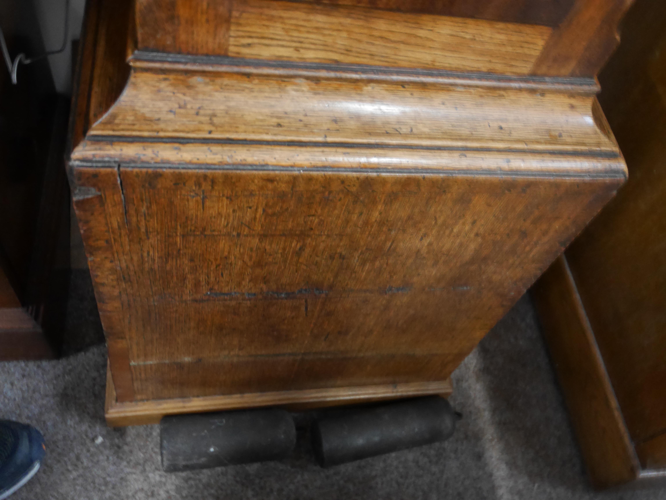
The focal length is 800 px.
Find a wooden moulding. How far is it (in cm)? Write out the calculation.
Position in the image: (262, 399)
Opposite edges: (104, 409), (451, 388)
Span in the image = sqrt((451 - 104)^2 + (409 - 388)^2) = 348 px
True span ≈ 45.7 cm
Distance = focal length * true span / span in the image = 800 * 45.7 / 348 = 105.1 cm
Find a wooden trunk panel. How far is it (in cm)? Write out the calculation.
Position in the image: (315, 271)
Opposite edges: (100, 287), (615, 187)
Span in the image = sqrt((615 - 100)^2 + (287 - 187)^2) = 525 px
True span ≈ 50.0 cm
Distance = focal length * true span / span in the image = 800 * 50.0 / 525 = 76.2 cm
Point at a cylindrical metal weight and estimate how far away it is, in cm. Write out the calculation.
Position in the image: (381, 429)
Opposite edges: (313, 444), (455, 415)
Span in the image = sqrt((455 - 313)^2 + (444 - 415)^2) = 145 px
True span ≈ 19.5 cm
Distance = focal length * true span / span in the image = 800 * 19.5 / 145 = 107.6 cm
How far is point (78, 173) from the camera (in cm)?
61.6
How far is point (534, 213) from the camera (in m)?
0.732
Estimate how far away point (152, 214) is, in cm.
66.6
